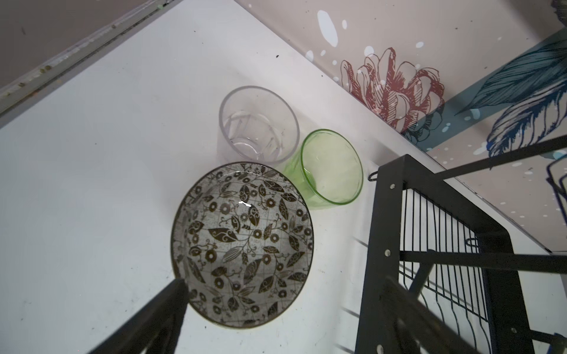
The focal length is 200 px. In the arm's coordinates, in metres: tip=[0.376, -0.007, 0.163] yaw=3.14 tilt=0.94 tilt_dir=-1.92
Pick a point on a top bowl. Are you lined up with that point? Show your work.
Top bowl: pixel (242, 245)
Going straight down, the gripper lands at: (232, 276)
Offset right in the image ≈ 0.009 m
Offset up in the image ≈ 0.026 m
Image right, in the arm's axes = (cos(yaw), sin(yaw)) = (cos(3.14), sin(3.14)) = (-1.000, 0.002)
Image up, in the arm's axes = (-sin(yaw), cos(yaw)) = (-0.002, -1.000)
Move = offset right × image right + offset up × image up = 0.009 × (-1.000, 0.002) + 0.026 × (-0.002, -1.000) = (-0.009, -0.026) m
New position = tip + move = (0.376, -0.007) + (-0.009, -0.026) = (0.367, -0.033) m
Distance to move = √((-0.009)² + (-0.026)²) = 0.028 m
Lined up (within 0.02 m)? 0.028 ≥ 0.02, so no
